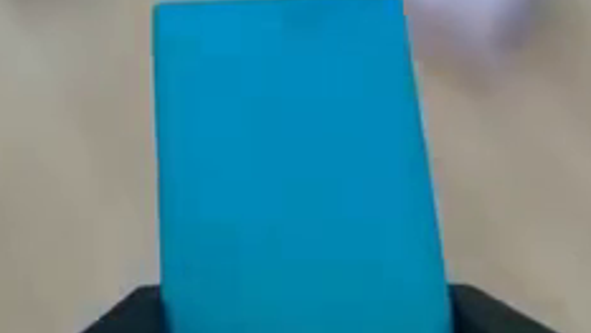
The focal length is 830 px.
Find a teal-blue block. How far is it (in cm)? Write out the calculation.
Position in the image: (305, 227)
Endpoints: (160, 243), (438, 224)
Span in the image = √((438 - 160)² + (243 - 224)²) = 279 px
Physical span ≈ 3.3 cm
Depth = focal length × physical span / span in the image = 830 × 3.3 / 279 = 9.8 cm
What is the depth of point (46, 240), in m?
0.259
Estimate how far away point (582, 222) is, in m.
0.252
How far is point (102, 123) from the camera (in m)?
0.287
